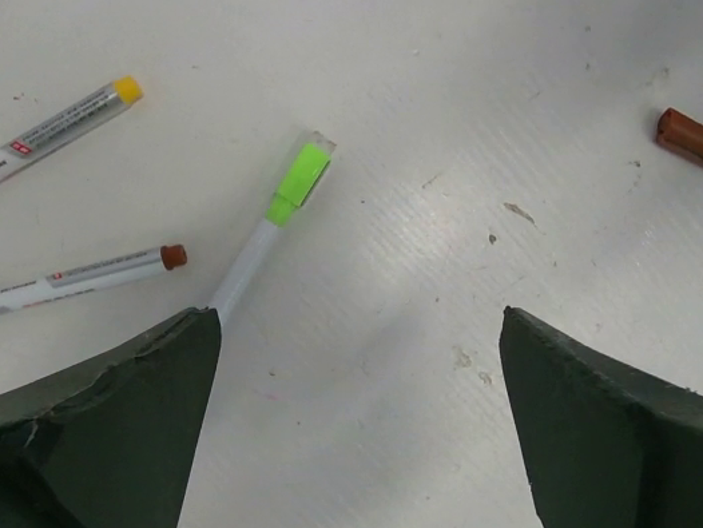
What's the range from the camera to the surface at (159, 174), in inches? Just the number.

8.7

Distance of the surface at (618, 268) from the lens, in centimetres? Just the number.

22.7

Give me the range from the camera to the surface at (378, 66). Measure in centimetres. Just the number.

22.1

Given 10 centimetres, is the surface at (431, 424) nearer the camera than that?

nope

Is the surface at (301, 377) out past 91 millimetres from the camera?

yep

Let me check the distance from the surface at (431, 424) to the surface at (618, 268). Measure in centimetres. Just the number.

10.6

